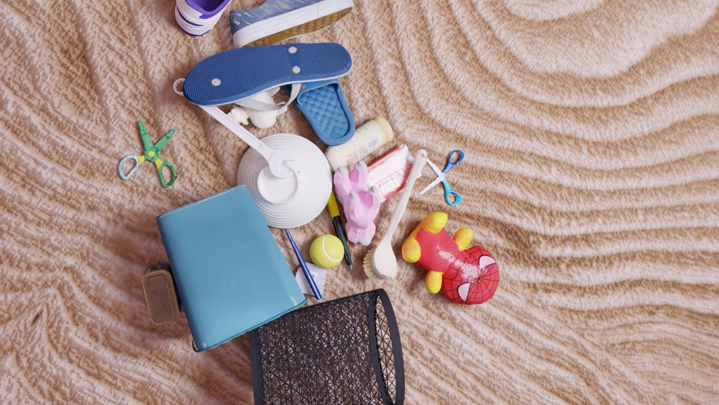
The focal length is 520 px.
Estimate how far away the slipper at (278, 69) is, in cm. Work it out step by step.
Edge pixels: (182, 91), (348, 51)
Real size across the line of sight ≈ 29.9 cm
Size in the image = √((348 − 182)² + (91 − 51)²) = 171 px
Distance = focal length × real size ÷ size in the image = 520 × 29.9 ÷ 171 = 90.9 cm
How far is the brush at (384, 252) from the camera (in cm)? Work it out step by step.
Edge pixels: (418, 149), (383, 279)
Real size across the line of sight ≈ 25.9 cm
Size in the image = √((418 − 383)² + (279 − 149)²) = 135 px
Distance = focal length × real size ÷ size in the image = 520 × 25.9 ÷ 135 = 99.8 cm
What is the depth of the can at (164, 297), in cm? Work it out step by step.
Edge pixels: (153, 265), (168, 323)
Real size across the line of sight ≈ 10.4 cm
Size in the image = √((168 − 153)² + (323 − 265)²) = 60 px
Distance = focal length × real size ÷ size in the image = 520 × 10.4 ÷ 60 = 90.1 cm
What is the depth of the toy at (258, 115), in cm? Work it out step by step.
Edge pixels: (228, 113), (279, 90)
Real size across the line of sight ≈ 10.3 cm
Size in the image = √((279 − 228)² + (113 − 90)²) = 56 px
Distance = focal length × real size ÷ size in the image = 520 × 10.3 ÷ 56 = 95.6 cm
